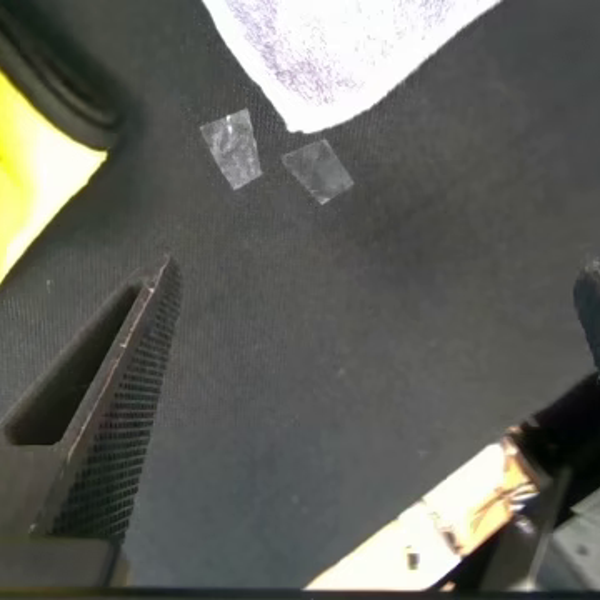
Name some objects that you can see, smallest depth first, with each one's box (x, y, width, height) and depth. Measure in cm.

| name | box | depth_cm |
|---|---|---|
| white cloth | [203, 0, 295, 132] | 20.2 |
| clear tape piece | [200, 108, 62, 82] | 22.2 |
| clear tape piece | [282, 140, 71, 65] | 23.1 |

